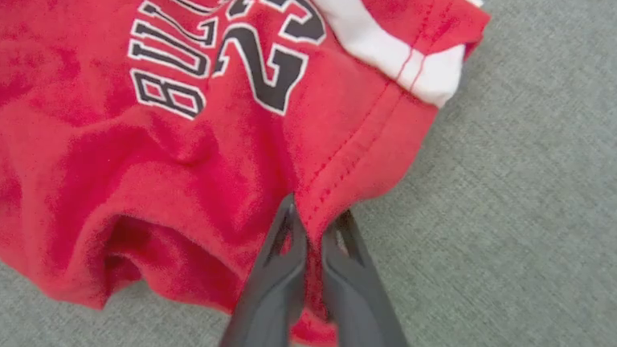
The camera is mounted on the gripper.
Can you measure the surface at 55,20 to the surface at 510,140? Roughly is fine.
About 0.16 m.
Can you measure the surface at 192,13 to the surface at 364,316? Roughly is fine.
About 0.10 m.
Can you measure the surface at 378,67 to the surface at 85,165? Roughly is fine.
About 0.09 m.
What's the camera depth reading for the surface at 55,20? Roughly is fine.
About 0.13 m.
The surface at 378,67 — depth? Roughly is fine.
About 0.12 m.
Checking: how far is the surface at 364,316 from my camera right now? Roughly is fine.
About 0.07 m.
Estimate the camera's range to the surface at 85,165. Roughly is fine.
About 0.11 m.
